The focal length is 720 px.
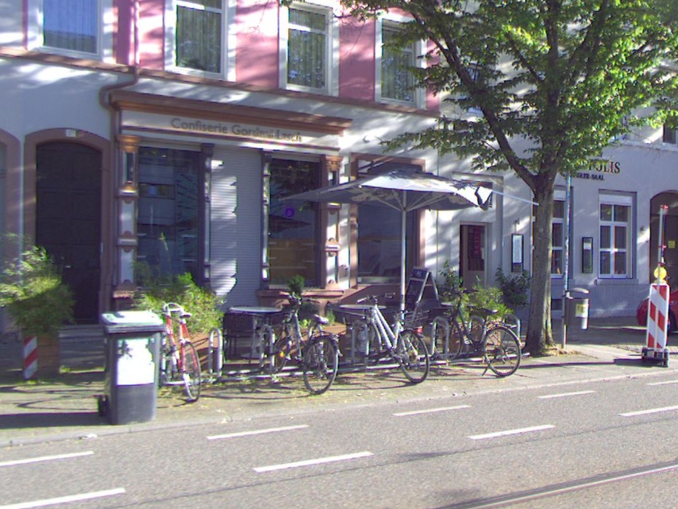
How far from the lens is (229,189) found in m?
14.7

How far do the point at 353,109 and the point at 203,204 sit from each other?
3918 mm

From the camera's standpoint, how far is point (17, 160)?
13.1 metres

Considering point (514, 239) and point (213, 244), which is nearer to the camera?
point (213, 244)

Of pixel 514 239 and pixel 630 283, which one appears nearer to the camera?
pixel 514 239

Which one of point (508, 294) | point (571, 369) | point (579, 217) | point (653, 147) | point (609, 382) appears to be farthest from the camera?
point (653, 147)

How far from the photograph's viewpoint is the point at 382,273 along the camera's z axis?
16.4m

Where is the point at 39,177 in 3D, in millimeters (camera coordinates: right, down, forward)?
(-5199, -1294, 13378)

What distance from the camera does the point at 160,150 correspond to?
46.8ft

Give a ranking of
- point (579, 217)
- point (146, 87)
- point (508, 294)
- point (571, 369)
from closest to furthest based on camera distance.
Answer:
point (571, 369), point (146, 87), point (508, 294), point (579, 217)

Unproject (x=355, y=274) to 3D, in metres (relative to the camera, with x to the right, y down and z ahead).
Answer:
(0.39, 0.44, 15.97)

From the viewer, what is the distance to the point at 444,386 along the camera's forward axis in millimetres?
9205

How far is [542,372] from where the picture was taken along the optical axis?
10.2 meters

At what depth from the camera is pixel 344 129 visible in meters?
15.8

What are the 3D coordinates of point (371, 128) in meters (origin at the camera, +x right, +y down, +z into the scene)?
(0.76, -2.68, 16.04)

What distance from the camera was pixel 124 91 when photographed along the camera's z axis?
13379mm

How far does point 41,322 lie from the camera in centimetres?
983

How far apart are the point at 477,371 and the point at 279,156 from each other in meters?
6.85

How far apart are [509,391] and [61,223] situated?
28.6ft

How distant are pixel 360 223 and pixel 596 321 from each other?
6.51m

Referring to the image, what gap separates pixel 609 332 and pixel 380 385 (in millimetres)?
7245

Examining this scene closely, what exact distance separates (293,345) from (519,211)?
9336 millimetres

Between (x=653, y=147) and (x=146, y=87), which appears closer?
(x=146, y=87)
